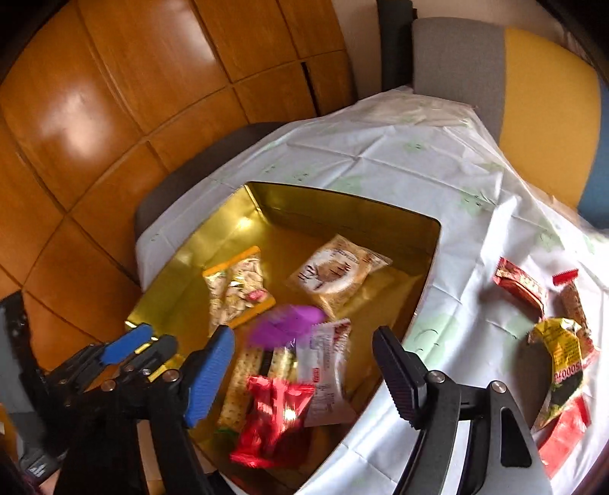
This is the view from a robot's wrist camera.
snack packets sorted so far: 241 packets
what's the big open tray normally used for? holding or carrying things
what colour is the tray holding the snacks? shiny gold
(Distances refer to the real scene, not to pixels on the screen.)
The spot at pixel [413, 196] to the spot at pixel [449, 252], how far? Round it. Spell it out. ten centimetres
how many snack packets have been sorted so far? 241 packets have been sorted so far.
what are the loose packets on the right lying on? they're lying on a creased white sheet with faint green prints.
